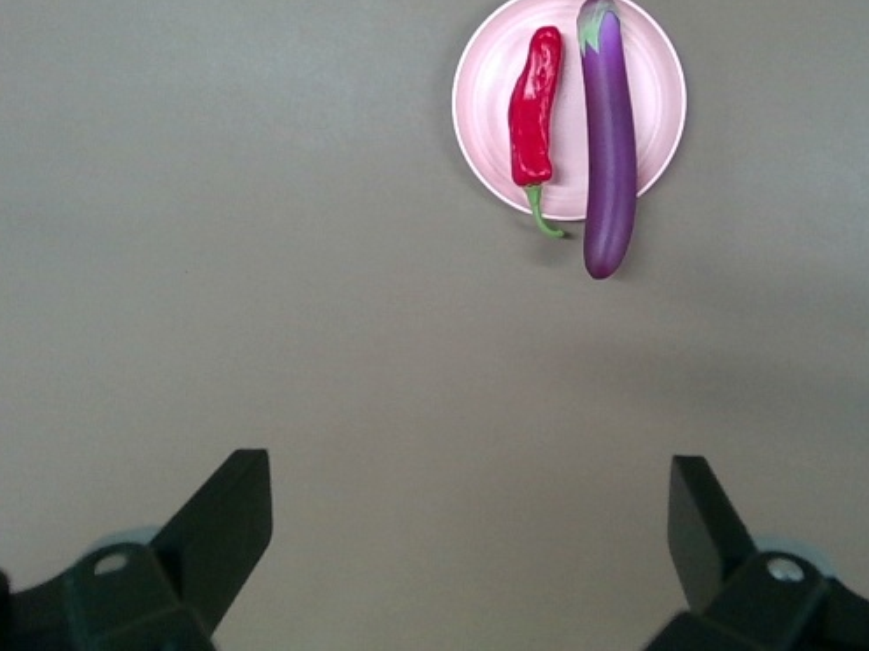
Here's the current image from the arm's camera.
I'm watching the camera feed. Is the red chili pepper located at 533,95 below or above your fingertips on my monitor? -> The red chili pepper located at 533,95 appears above the fingertips in the photo.
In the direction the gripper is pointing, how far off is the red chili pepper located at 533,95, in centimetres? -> 41.5 centimetres forward.
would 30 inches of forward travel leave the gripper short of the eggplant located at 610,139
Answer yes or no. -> no
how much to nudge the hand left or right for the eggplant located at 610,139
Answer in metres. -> It comes to 0.087 metres to the right.
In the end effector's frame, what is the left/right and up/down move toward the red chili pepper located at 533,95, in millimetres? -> Move 26 millimetres to the right and 145 millimetres up.
